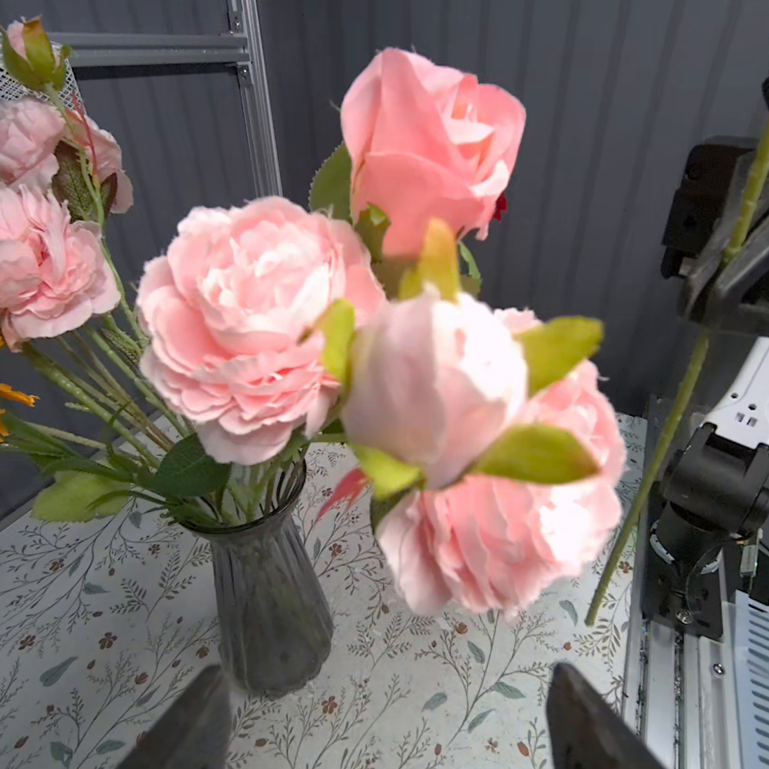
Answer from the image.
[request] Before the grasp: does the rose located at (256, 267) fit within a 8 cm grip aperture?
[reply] Yes.
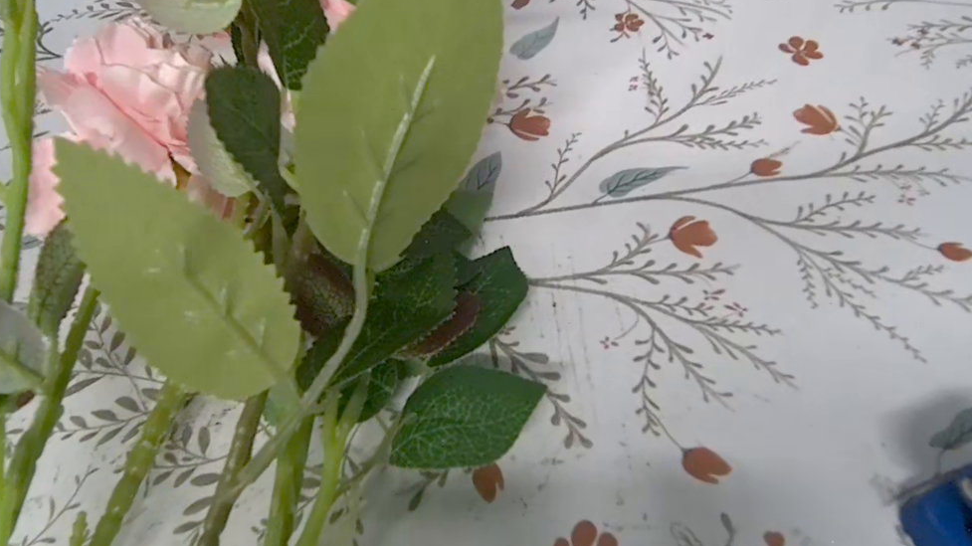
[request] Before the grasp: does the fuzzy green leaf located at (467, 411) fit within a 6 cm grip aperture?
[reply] Yes.
